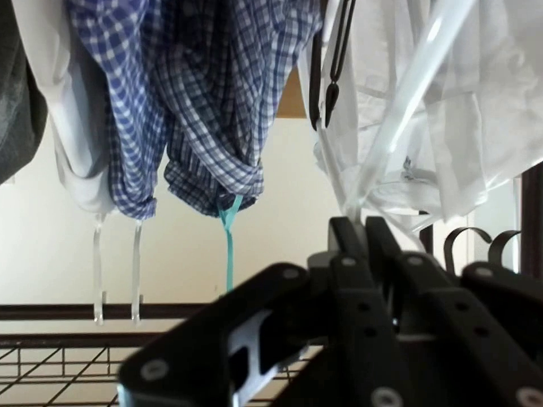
[request] point [77, 236] vs point [457, 290], which is further away
[reply] point [77, 236]
[request] How far away from the viewer does point [363, 272] sit (cm)?
[reply] 12.0
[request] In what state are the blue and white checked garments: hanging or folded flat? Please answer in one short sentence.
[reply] The blue and white checked garments are hanging.
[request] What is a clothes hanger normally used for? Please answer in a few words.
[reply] Hanging up clothes
[request] Roughly how far is point [1, 284] from point [363, 272] in the actual scene (cm)?
[reply] 245.9
[request] I need to know if the spot at [248, 334] is closer than 5 centimeters to the camera.
[reply] Nope
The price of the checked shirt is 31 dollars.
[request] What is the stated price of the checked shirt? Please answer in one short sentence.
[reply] The stated price of the checked shirt is 31 dollars.
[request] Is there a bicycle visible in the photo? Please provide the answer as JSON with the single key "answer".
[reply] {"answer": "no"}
